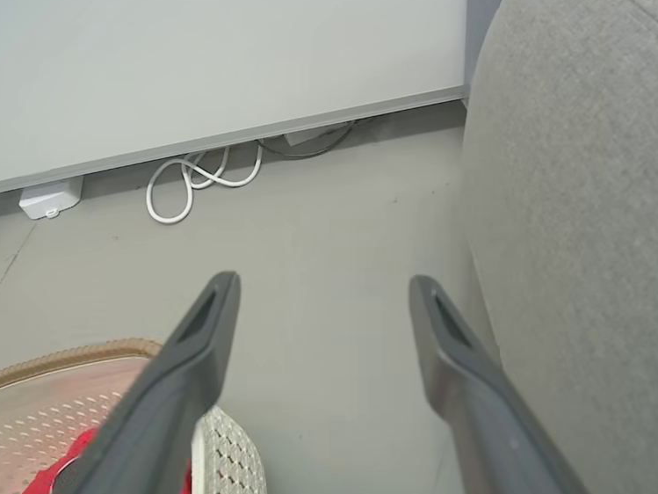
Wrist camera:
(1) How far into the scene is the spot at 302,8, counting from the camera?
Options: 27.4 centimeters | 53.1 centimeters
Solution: 53.1 centimeters
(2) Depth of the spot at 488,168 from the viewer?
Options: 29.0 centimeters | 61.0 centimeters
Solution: 29.0 centimeters
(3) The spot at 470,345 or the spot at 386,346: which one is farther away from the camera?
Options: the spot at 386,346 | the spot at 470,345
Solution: the spot at 386,346
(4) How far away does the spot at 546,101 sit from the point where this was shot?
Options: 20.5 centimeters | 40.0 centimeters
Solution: 20.5 centimeters
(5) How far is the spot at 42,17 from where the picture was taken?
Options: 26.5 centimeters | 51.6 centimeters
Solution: 51.6 centimeters
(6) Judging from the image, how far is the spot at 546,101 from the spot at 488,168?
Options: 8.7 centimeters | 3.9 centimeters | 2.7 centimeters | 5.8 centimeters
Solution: 8.7 centimeters
